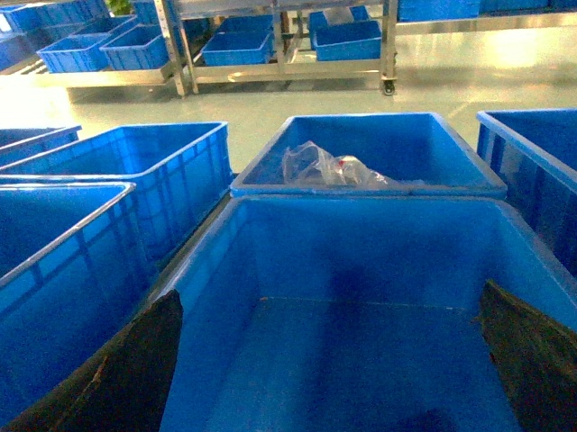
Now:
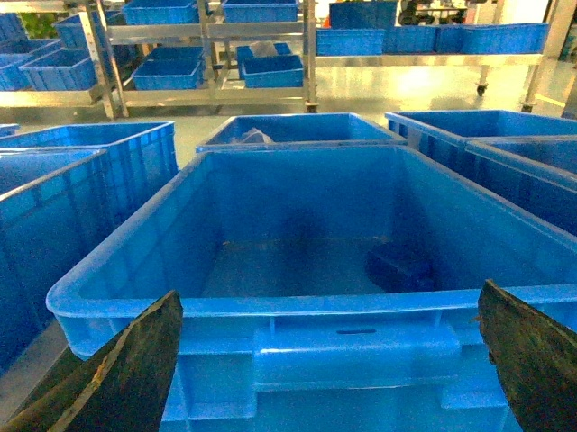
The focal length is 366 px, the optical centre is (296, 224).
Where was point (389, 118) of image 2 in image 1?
[482, 121]
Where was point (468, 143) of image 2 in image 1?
out of view
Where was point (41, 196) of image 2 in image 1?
[42, 272]
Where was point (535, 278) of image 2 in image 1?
out of view
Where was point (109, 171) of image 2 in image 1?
[143, 202]
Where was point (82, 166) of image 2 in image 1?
[102, 216]
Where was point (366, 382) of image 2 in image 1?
out of view
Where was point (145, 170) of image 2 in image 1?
[189, 187]
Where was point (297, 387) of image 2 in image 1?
out of view
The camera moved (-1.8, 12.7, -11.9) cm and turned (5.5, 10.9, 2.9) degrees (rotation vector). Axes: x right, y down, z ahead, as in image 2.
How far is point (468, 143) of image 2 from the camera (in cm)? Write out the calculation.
Match in image 1: out of view, so can't triangulate
Estimated depth ~ 56.1 cm
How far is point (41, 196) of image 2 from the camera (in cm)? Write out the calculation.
Match in image 1: (42, 272)
Lens distortion: small
Without the rotation = (42, 272) rotated by (-5.5, -10.9, -2.9) degrees = (-82, 338)
Parallax in y = 338 - 196 = 142 px
Pixels from centre = 338 - 224 = 114 px
Depth = (focal length * move down - pixels from centre * move ahead) / parallax = (366 * 12.7 - 114 * (-11.9)) / 142 = (4648.2 - (-1356.6)) / 142 = 6004.8 / 142 = 42.3 cm
